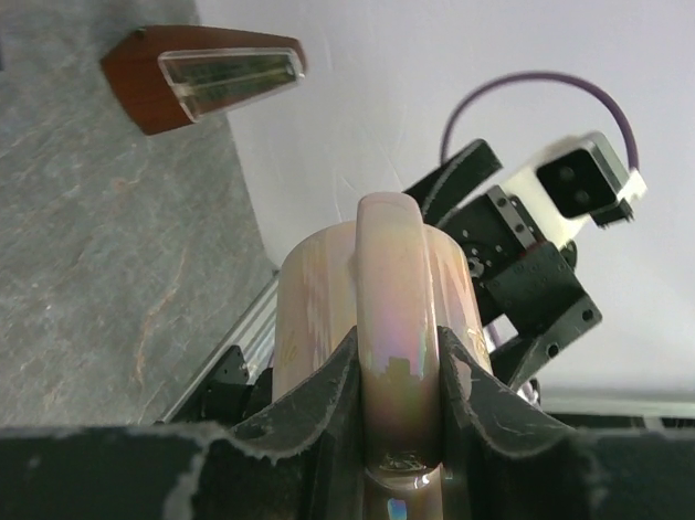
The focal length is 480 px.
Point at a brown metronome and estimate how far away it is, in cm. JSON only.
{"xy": [185, 71], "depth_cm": 51.2}
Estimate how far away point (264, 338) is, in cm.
81.6
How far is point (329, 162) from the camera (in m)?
0.784
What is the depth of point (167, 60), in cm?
50.1
